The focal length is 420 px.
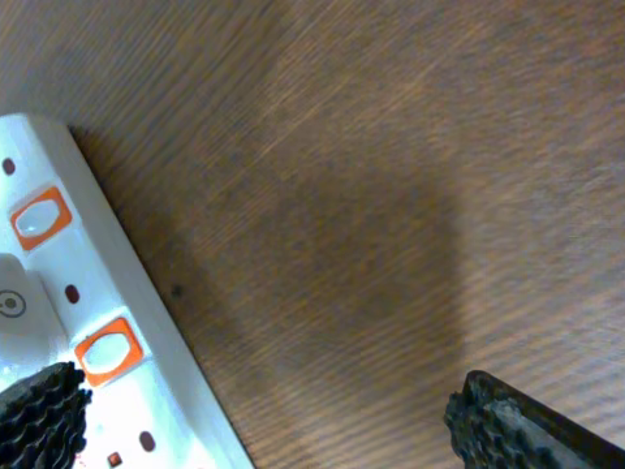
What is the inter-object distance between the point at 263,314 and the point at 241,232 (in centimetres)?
2.9

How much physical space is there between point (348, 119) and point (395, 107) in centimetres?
1.4

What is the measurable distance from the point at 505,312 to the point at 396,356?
3.2 cm

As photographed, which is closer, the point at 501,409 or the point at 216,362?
the point at 501,409

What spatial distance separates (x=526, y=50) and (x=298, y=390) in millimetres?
117

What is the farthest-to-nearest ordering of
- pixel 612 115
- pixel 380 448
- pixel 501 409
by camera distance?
pixel 380 448 > pixel 612 115 > pixel 501 409

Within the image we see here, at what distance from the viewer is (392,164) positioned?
0.12 meters

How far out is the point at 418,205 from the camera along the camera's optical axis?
0.12 metres

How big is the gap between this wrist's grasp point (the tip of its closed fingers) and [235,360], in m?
0.06

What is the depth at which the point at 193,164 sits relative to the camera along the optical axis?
0.486ft

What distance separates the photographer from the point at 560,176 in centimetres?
11.1

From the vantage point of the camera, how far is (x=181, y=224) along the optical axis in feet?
0.49

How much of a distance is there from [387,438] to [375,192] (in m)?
0.07

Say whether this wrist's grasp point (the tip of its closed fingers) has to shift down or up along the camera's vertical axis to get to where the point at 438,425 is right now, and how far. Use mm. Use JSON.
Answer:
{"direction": "down", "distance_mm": 20}

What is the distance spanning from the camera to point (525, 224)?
0.11 m

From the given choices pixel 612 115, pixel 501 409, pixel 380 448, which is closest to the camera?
pixel 501 409

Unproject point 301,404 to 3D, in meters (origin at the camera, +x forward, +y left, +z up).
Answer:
(0.138, 0.004, -0.055)

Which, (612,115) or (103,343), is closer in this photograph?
(612,115)

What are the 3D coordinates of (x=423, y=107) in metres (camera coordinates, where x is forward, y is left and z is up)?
(0.121, -0.031, 0.035)

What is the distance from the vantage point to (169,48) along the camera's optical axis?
15.0 cm

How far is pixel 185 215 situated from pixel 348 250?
0.202 feet

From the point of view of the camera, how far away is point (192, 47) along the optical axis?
147mm

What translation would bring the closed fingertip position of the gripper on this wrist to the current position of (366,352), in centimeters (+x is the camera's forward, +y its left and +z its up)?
(3.5, -2.5, -0.1)

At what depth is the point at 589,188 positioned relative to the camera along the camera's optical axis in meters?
0.11

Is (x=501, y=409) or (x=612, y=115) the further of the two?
(x=612, y=115)

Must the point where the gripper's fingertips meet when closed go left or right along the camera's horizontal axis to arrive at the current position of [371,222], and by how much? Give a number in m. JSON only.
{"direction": "right", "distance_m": 0.026}

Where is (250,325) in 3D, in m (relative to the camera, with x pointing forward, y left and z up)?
(0.143, 0.021, -0.031)
